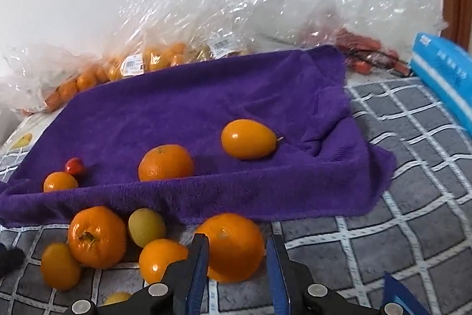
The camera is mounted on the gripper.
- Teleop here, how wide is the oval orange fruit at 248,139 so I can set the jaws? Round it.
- In reality, the oval orange fruit at 248,139 is 3cm wide.
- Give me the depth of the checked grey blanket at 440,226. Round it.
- From the lens, the checked grey blanket is about 13cm away.
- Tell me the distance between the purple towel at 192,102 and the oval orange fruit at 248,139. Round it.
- The purple towel and the oval orange fruit at 248,139 are 13cm apart.
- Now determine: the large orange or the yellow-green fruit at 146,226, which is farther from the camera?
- As for the large orange and the yellow-green fruit at 146,226, the farther away is the yellow-green fruit.
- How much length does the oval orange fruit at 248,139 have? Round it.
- The actual length of the oval orange fruit at 248,139 is close to 4cm.
